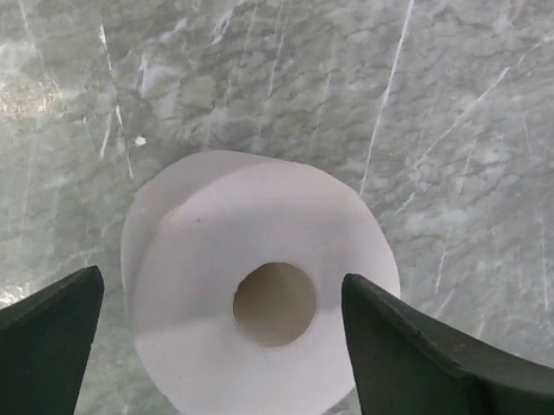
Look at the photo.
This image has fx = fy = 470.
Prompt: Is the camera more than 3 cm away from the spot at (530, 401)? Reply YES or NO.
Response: YES

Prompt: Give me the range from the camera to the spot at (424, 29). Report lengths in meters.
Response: 0.301

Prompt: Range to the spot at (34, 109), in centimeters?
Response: 23.0

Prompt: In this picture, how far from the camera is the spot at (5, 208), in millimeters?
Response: 231

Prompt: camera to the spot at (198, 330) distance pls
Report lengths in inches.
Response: 6.7

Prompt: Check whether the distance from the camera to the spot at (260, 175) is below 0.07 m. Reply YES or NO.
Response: NO

